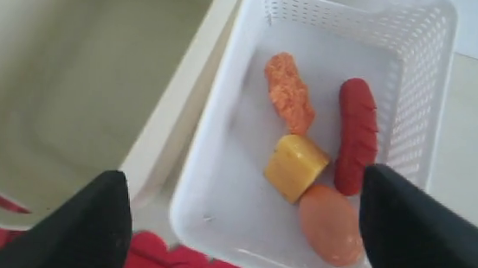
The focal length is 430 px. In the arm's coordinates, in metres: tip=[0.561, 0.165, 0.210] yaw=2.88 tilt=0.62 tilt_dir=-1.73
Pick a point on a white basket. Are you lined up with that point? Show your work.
White basket: pixel (242, 179)
Where the gripper would land if lowered vertically: (256, 195)
Error right in the picture ≈ -0.011 m
Error up in the picture ≈ 0.013 m
Picture right, in the arm's axes = (cos(yaw), sin(yaw)) = (cos(2.88), sin(2.88)) = (-0.966, 0.259)
Picture up, in the arm's axes = (-sin(yaw), cos(yaw)) = (-0.259, -0.966)
Move = error right · picture right + error up · picture up = -0.011 · (-0.966, 0.259) + 0.013 · (-0.259, -0.966) = (0.007, -0.015) m
New position = tip + move = (0.561, 0.165) + (0.007, -0.015) = (0.568, 0.150) m
Distance to move = √(0.007² + (-0.015)²) = 0.017 m
Lined up (within 0.02 m)? 0.017 < 0.02, so yes
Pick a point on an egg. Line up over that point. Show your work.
Egg: pixel (332, 225)
Where the gripper would land if lowered vertically: (256, 195)
Error right in the picture ≈ 0.055 m
Error up in the picture ≈ -0.019 m
Picture right, in the arm's axes = (cos(yaw), sin(yaw)) = (cos(2.88), sin(2.88)) = (-0.966, 0.259)
Picture up, in the arm's axes = (-sin(yaw), cos(yaw)) = (-0.259, -0.966)
Move = error right · picture right + error up · picture up = 0.055 · (-0.966, 0.259) + (-0.019) · (-0.259, -0.966) = (-0.048, 0.033) m
New position = tip + move = (0.561, 0.165) + (-0.048, 0.033) = (0.513, 0.198) m
Distance to move = √((-0.048)² + 0.033²) = 0.058 m
Lined up to begin with (within 0.02 m)? 0.058 ≥ 0.02, so no
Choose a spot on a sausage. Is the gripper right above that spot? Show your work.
Sausage: pixel (358, 132)
Where the gripper would land if lowered vertically: (256, 195)
Error right in the picture ≈ 0.080 m
Error up in the picture ≈ 0.049 m
Picture right, in the arm's axes = (cos(yaw), sin(yaw)) = (cos(2.88), sin(2.88)) = (-0.966, 0.259)
Picture up, in the arm's axes = (-sin(yaw), cos(yaw)) = (-0.259, -0.966)
Move = error right · picture right + error up · picture up = 0.080 · (-0.966, 0.259) + 0.049 · (-0.259, -0.966) = (-0.090, -0.027) m
New position = tip + move = (0.561, 0.165) + (-0.090, -0.027) = (0.471, 0.138) m
Distance to move = √((-0.090)² + (-0.027)²) = 0.094 m
Lined up (within 0.02 m)? 0.094 ≥ 0.02, so no
